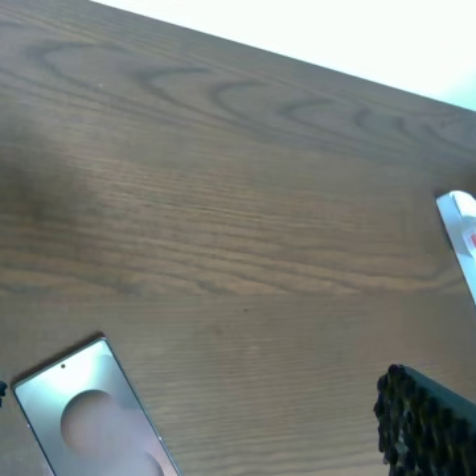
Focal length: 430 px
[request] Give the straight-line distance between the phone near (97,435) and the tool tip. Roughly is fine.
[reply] Approximately 25 cm
